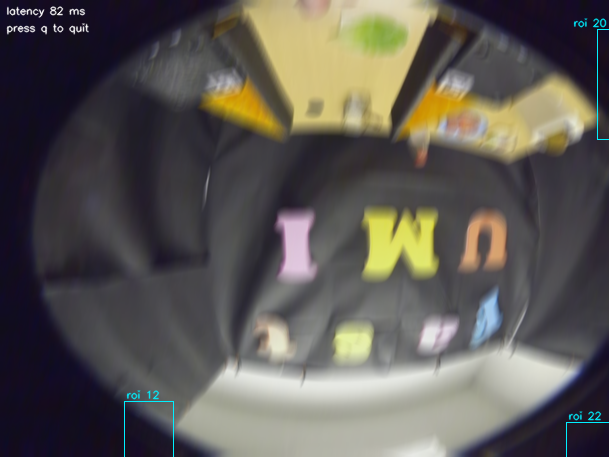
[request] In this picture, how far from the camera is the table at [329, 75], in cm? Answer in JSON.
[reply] {"value_cm": 38.2}
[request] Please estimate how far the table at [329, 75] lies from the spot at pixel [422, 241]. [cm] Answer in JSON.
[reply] {"value_cm": 82.4}
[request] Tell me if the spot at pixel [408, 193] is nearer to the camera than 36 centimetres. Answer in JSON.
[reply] {"value": false}
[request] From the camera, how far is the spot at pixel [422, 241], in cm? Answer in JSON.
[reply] {"value_cm": 80.1}
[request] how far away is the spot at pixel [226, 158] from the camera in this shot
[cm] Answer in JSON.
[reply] {"value_cm": 85.6}
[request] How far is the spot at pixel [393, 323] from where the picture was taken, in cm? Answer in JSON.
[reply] {"value_cm": 80.4}
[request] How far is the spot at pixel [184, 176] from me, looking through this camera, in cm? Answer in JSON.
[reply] {"value_cm": 68.9}
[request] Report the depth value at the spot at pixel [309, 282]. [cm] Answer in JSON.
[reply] {"value_cm": 85.4}
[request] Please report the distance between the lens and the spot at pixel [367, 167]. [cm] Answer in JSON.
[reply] {"value_cm": 82.2}
